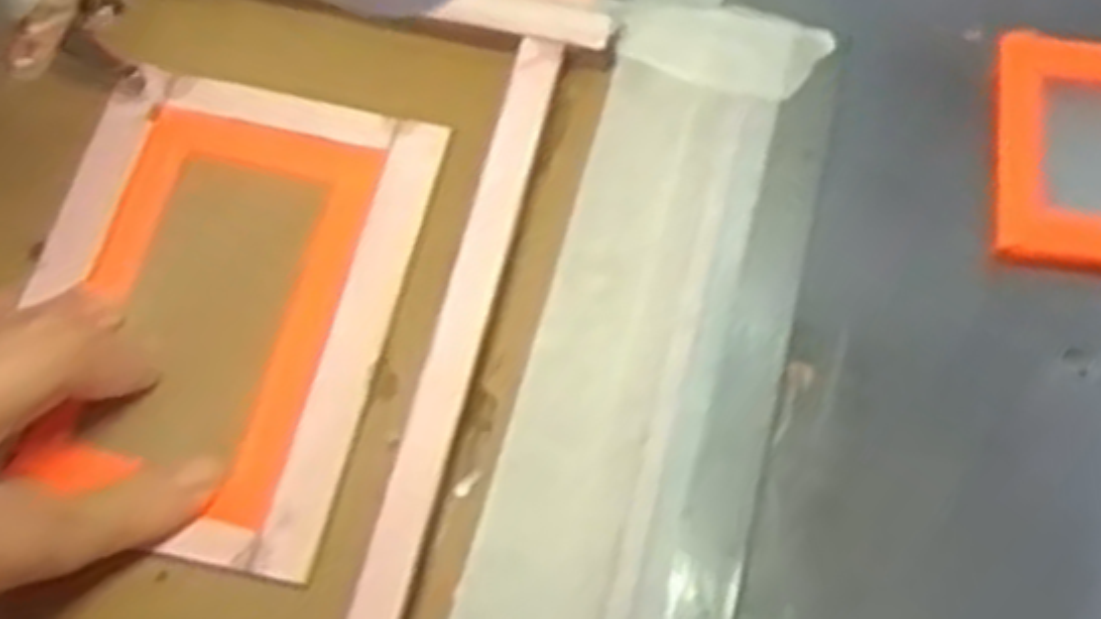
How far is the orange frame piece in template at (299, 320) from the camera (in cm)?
39.9
